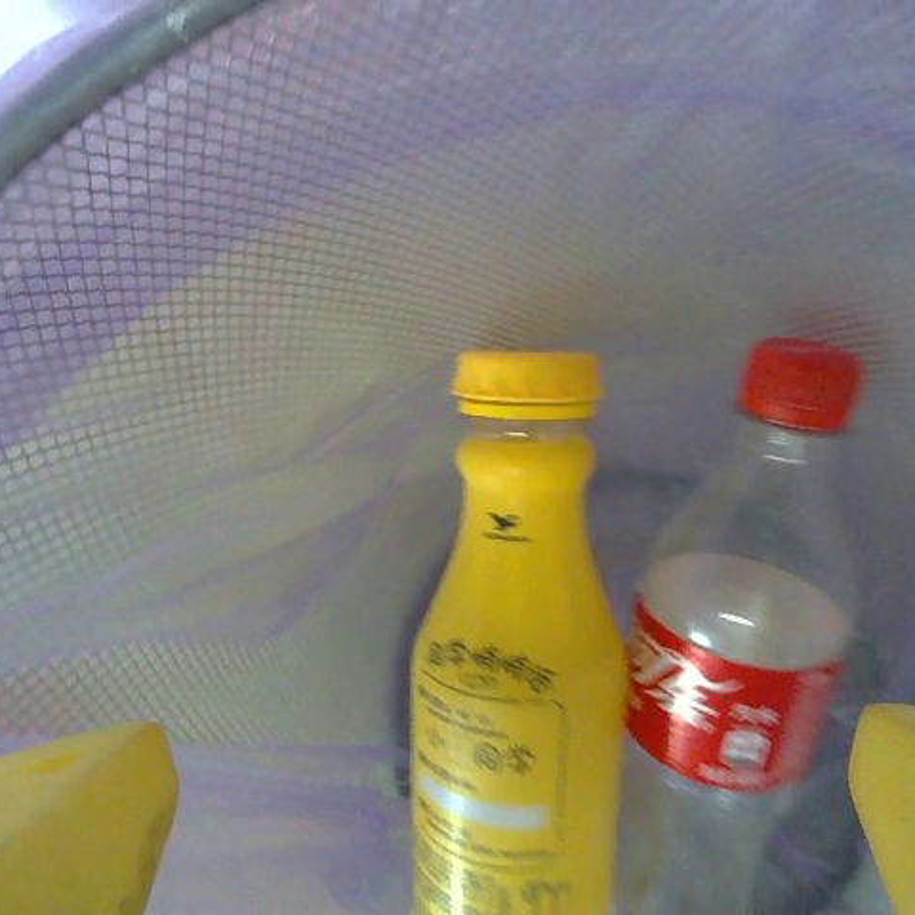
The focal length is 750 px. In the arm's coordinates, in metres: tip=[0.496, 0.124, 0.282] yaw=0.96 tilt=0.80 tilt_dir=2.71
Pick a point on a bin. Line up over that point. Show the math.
Bin: pixel (193, 271)
Going straight down, the gripper lands at: (594, 737)
Offset right in the picture ≈ -0.060 m
Offset up in the picture ≈ 0.084 m
Picture right, in the arm's axes = (cos(yaw), sin(yaw)) = (cos(0.96), sin(0.96)) = (0.574, 0.819)
Picture up, in the arm's axes = (-sin(yaw), cos(yaw)) = (-0.819, 0.574)
Move = offset right * picture right + offset up * picture up = -0.060 * (0.574, 0.819) + 0.084 * (-0.819, 0.574) = (-0.103, -0.001) m
Target = tip + move = (0.496, 0.124) + (-0.103, -0.001) = (0.393, 0.123) m
Distance to move = sqrt((-0.103)^2 + (-0.001)^2) = 0.103 m
Lined up before moving (within 0.02 m)? 0.103 >= 0.02, so no
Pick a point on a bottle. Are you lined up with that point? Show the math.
Bottle: pixel (519, 658)
Going straight down, the gripper lands at: (594, 737)
Offset right in the picture ≈ -0.019 m
Offset up in the picture ≈ 0.021 m
Picture right, in the arm's axes = (cos(yaw), sin(yaw)) = (cos(0.96), sin(0.96)) = (0.574, 0.819)
Picture up, in the arm's axes = (-sin(yaw), cos(yaw)) = (-0.819, 0.574)
Move = offset right * picture right + offset up * picture up = -0.019 * (0.574, 0.819) + 0.021 * (-0.819, 0.574) = (-0.028, -0.004) m
Target = tip + move = (0.496, 0.124) + (-0.028, -0.004) = (0.468, 0.120) m
Distance to move = sqrt((-0.028)^2 + (-0.004)^2) = 0.028 m
Lined up (within 0.02 m)? 0.028 >= 0.02, so no
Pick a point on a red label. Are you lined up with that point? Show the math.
Red label: pixel (734, 725)
Going straight down, the gripper lands at: (594, 737)
Offset right in the picture ≈ 0.039 m
Offset up in the picture ≈ 0.002 m
Picture right, in the arm's axes = (cos(yaw), sin(yaw)) = (cos(0.96), sin(0.96)) = (0.574, 0.819)
Picture up, in the arm's axes = (-sin(yaw), cos(yaw)) = (-0.819, 0.574)
Move = offset right * picture right + offset up * picture up = 0.039 * (0.574, 0.819) + 0.002 * (-0.819, 0.574) = (0.021, 0.033) m
Target = tip + move = (0.496, 0.124) + (0.021, 0.033) = (0.517, 0.157) m
Distance to move = sqrt(0.021^2 + 0.033^2) = 0.039 m
Lined up (within 0.02 m)? 0.039 >= 0.02, so no
